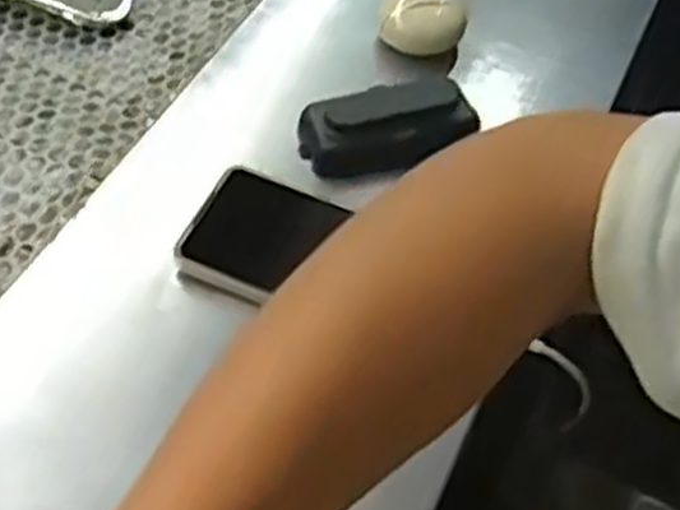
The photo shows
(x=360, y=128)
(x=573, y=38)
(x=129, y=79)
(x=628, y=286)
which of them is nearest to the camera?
(x=628, y=286)

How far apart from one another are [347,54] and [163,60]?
0.12m

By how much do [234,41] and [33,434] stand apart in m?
0.30

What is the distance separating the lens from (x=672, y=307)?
302 millimetres

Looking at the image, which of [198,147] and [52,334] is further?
[198,147]

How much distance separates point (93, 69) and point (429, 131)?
0.776ft

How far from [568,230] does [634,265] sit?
3.3 cm

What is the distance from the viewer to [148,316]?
0.53m

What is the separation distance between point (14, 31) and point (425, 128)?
0.30 metres

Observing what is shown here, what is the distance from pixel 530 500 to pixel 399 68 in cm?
28.5

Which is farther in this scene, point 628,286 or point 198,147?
point 198,147

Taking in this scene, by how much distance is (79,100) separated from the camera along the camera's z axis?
0.64 metres

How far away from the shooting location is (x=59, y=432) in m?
0.48

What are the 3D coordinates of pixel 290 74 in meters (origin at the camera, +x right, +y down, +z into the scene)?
(-0.033, -0.118, 0.648)

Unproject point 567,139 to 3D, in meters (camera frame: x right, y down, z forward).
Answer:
(0.079, -0.040, 0.349)

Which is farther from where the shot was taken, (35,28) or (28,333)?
(35,28)

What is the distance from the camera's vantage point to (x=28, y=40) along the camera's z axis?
26.79 inches

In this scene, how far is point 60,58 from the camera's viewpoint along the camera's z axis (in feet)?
2.20

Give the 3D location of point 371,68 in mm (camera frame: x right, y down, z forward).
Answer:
(21, -125, 665)

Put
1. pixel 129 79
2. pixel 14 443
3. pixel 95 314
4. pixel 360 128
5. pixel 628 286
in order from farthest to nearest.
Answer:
pixel 129 79 → pixel 360 128 → pixel 95 314 → pixel 14 443 → pixel 628 286

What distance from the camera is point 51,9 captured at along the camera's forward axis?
2.250 feet

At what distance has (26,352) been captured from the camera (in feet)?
1.67

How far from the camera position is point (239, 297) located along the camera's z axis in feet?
1.72
